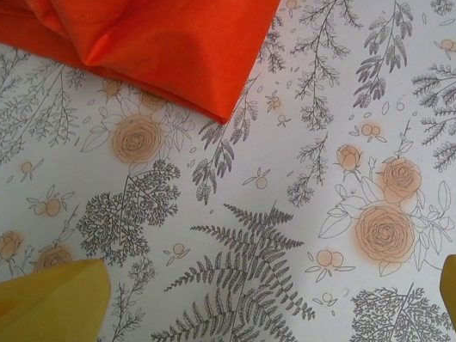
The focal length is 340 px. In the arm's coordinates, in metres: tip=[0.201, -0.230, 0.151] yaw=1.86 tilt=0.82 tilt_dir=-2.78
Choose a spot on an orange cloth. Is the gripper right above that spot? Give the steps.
Orange cloth: pixel (174, 25)
Spot straight below the gripper: (290, 275)
Gap right in the image ~ -0.071 m
Gap up in the image ~ 0.157 m
Image right, in the arm's axes = (cos(yaw), sin(yaw)) = (cos(1.86), sin(1.86)) = (-0.285, 0.958)
Image up, in the arm's axes = (-sin(yaw), cos(yaw)) = (-0.958, -0.285)
Move = gap right * image right + gap up * image up = -0.071 * (-0.285, 0.958) + 0.157 * (-0.958, -0.285) = (-0.130, -0.113) m
Goal = tip + move = (0.201, -0.230) + (-0.130, -0.113) = (0.071, -0.343) m
Distance to move = sqrt((-0.130)**2 + (-0.113)**2) = 0.172 m
Lined up (within 0.02 m)? 0.172 >= 0.02, so no
